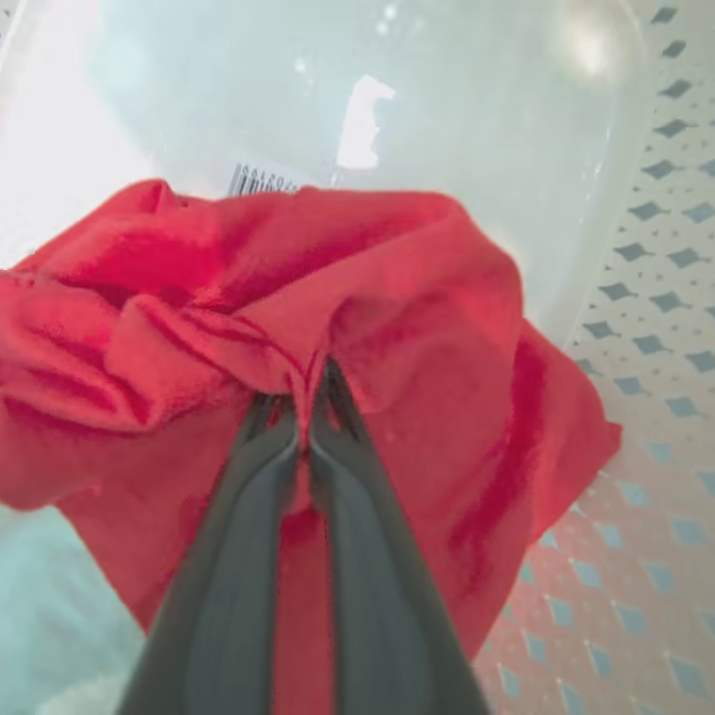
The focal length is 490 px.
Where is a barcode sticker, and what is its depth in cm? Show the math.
Pixel: (255, 177)
Opposite edges: (230, 179), (298, 179)
Size in pixels = 298 - 230 = 68 px
Physical size ≈ 2.3 cm
Depth = focal length × physical size / size in pixels = 490 × 2.3 / 68 = 16.6 cm
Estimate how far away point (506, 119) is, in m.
0.166
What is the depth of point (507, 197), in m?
0.171
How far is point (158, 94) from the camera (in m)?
0.159
